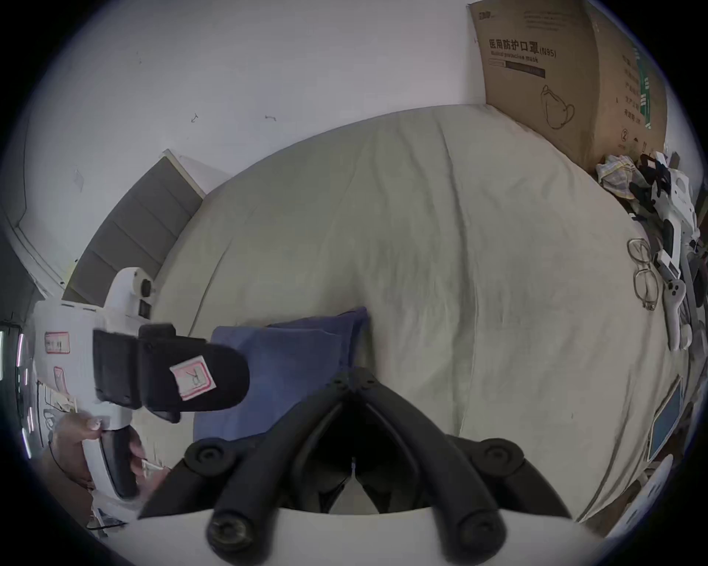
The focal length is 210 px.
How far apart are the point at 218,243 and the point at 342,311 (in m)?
0.444

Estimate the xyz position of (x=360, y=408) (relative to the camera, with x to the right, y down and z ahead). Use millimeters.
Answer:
(3, 54, 80)

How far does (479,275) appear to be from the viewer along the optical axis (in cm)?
21.8

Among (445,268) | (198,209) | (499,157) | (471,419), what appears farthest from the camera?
(198,209)

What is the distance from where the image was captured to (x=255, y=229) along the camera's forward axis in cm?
43.9

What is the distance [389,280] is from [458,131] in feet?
1.651

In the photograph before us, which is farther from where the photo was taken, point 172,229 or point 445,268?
point 172,229

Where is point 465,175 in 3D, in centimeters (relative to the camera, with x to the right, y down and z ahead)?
(20.5, -19.8, 31.6)

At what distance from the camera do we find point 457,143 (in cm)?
38.8

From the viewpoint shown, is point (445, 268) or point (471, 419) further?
point (445, 268)

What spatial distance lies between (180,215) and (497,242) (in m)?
1.212

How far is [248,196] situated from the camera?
0.587 m

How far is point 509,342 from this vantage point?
169mm

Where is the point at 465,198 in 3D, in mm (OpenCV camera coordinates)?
(178, -135, 285)

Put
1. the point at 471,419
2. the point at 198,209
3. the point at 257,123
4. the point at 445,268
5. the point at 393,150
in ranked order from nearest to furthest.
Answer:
the point at 471,419 < the point at 445,268 < the point at 393,150 < the point at 257,123 < the point at 198,209

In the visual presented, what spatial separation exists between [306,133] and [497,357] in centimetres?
98.7

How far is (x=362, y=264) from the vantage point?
28.1cm

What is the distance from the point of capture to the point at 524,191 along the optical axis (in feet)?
0.845

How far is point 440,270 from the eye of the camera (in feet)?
0.783

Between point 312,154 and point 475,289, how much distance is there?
2.102ft

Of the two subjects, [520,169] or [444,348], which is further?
[520,169]

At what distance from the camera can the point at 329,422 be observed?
0.219 feet

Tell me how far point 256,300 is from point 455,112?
84.6cm
